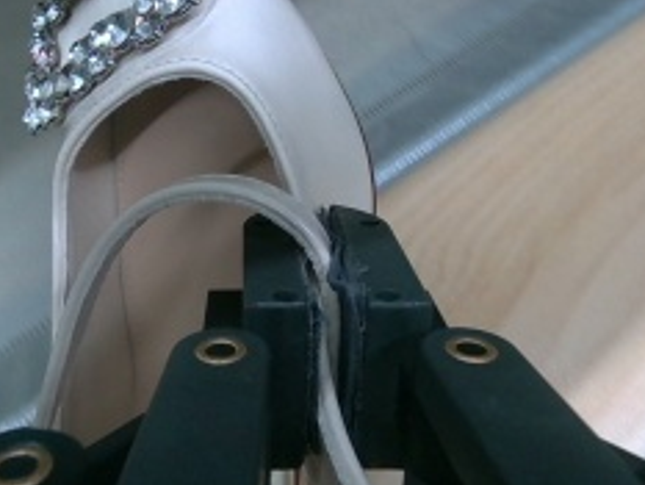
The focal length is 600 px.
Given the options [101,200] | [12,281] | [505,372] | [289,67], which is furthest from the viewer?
[12,281]

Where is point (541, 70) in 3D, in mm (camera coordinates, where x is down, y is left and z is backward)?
(-62, -78, -227)

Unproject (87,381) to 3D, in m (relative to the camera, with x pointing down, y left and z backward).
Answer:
(0.038, 0.065, -0.160)

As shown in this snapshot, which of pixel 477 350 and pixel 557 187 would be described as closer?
pixel 477 350

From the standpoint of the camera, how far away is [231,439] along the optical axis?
62 mm

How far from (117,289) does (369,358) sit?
0.103 m

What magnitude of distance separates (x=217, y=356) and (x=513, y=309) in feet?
0.460

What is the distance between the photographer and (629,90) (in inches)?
9.00

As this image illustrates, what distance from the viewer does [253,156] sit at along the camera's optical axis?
0.568 feet

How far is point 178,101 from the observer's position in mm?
174

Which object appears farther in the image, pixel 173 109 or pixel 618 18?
pixel 618 18

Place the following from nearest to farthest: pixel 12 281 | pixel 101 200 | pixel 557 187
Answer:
pixel 101 200 < pixel 12 281 < pixel 557 187

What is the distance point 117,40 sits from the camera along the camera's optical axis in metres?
0.143

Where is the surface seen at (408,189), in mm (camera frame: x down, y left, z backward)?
(-18, -29, -211)

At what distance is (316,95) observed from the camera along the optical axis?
5.61 inches

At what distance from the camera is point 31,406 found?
0.174m

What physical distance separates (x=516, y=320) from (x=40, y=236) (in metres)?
0.160

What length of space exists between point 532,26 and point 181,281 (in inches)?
6.42

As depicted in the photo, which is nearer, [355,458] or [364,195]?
[355,458]

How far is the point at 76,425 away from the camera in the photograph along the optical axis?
15.6 cm

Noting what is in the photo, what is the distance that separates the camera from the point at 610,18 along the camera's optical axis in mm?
236

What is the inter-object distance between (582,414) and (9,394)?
17.5 centimetres

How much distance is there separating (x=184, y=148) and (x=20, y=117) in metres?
0.084
